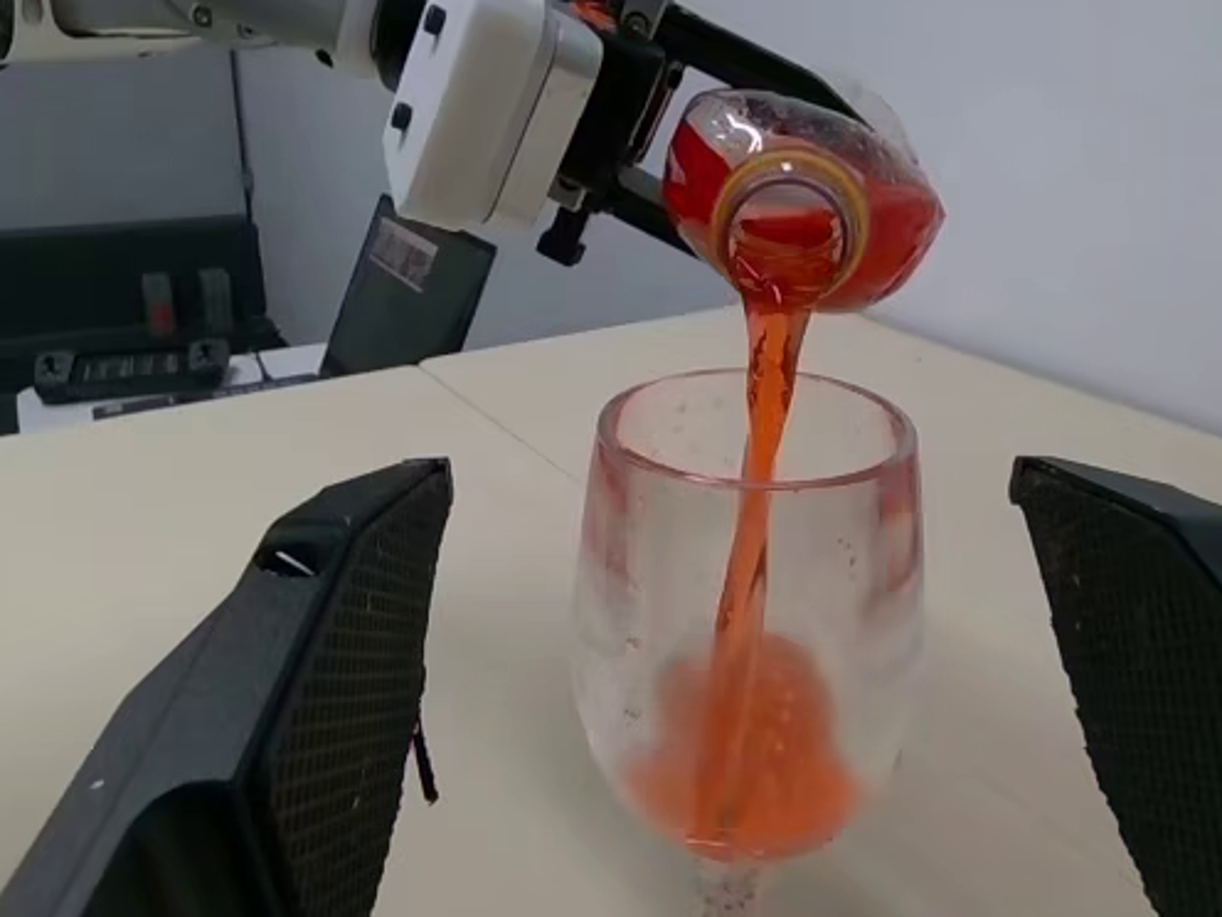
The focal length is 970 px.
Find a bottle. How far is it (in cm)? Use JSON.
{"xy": [819, 210], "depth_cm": 19.0}
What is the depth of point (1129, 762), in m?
0.080
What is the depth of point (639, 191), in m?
0.235
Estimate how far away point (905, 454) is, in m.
0.183
